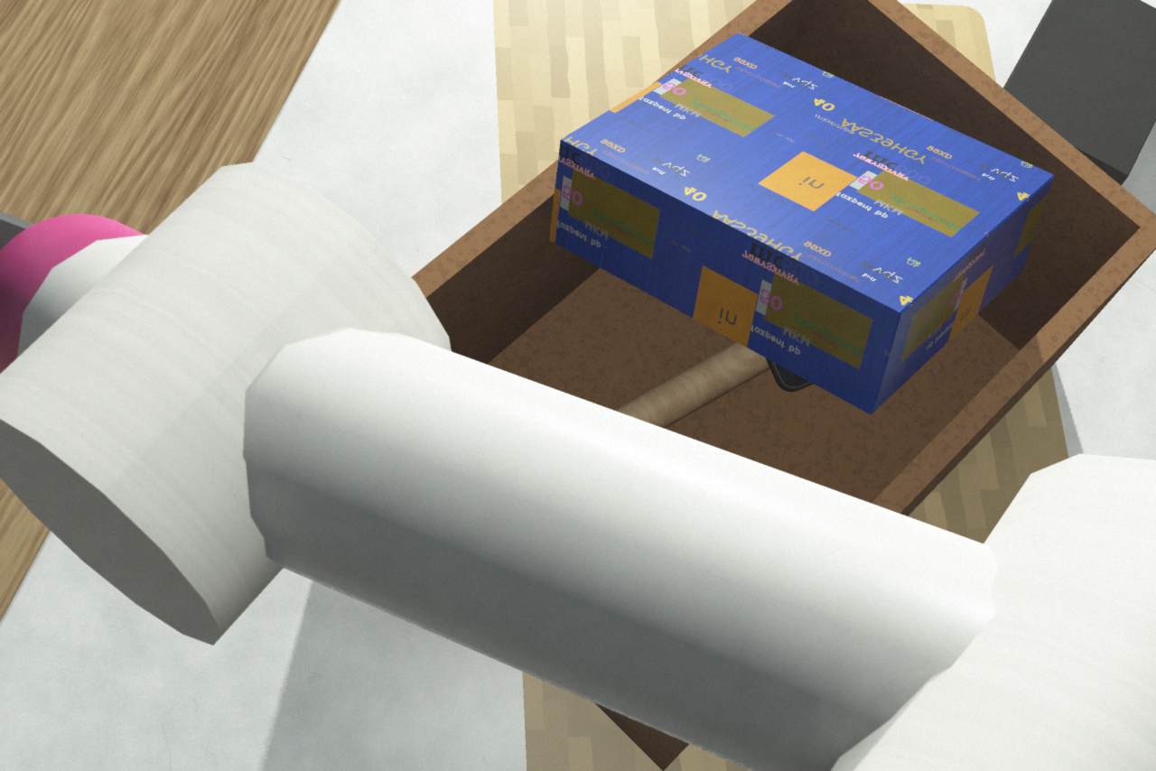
Could you estimate how far the box @ (798, 215) is from the camera in inches?
32.7 inches
From this vantage point, how far off is the surface at (183, 176) in inches?
79.9 inches
What distance is the surface at (1102, 153) from the camera at in inches?
44.7 inches
